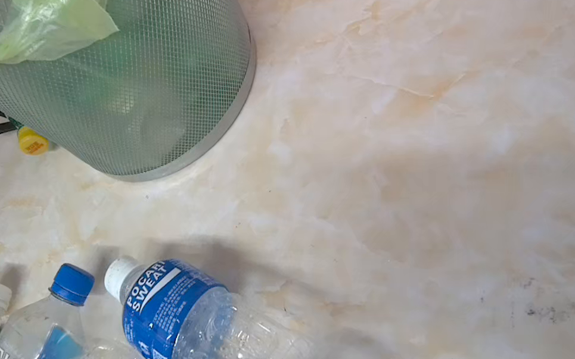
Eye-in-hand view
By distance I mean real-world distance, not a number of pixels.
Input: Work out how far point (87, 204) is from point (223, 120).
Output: 165 mm.
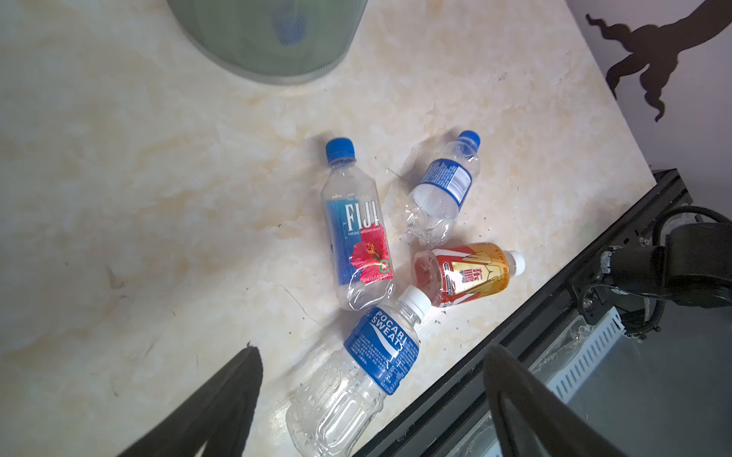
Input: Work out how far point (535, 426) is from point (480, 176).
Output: 341 mm.
